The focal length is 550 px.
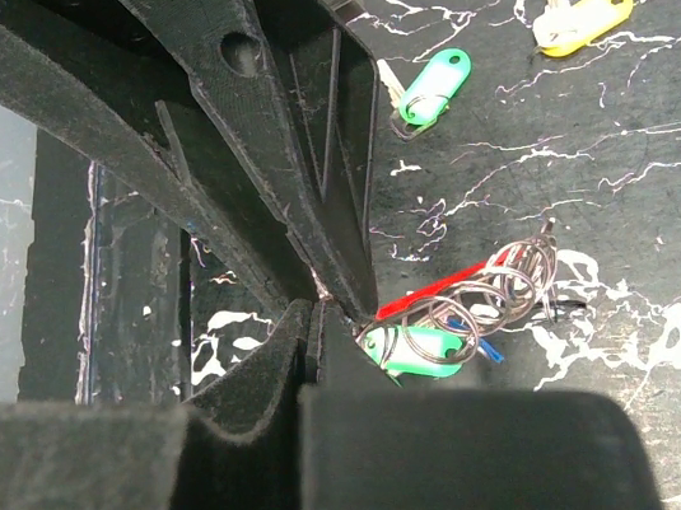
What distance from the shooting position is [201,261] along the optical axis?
321 millimetres

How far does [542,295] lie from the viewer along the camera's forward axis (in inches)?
9.94

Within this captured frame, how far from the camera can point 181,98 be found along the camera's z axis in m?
0.137

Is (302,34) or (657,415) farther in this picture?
(657,415)

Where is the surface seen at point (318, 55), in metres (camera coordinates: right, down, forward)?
(-0.006, -0.054, 0.148)

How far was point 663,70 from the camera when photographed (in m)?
0.258

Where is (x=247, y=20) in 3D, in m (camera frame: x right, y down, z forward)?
(-0.018, -0.046, 0.107)

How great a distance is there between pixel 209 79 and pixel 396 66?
0.212 meters

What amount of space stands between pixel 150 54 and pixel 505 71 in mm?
206

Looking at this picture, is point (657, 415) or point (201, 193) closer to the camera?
point (201, 193)

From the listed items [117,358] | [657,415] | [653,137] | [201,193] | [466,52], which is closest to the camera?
[201,193]

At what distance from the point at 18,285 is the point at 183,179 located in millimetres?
296

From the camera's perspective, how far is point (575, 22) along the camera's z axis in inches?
10.71

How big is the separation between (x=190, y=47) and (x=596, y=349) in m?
0.213

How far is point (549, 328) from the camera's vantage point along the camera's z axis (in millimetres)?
252

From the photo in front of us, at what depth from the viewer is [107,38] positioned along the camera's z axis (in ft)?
0.404

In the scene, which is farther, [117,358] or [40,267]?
[40,267]

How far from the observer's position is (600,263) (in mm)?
250

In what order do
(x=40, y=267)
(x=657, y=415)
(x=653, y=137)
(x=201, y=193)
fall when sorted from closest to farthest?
(x=201, y=193) < (x=657, y=415) < (x=653, y=137) < (x=40, y=267)

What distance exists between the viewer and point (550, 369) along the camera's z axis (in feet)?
0.814

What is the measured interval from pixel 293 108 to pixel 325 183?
20mm

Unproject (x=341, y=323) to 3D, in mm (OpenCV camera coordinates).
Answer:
(0, 15, 122)

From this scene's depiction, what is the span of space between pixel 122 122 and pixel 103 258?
25.1 centimetres
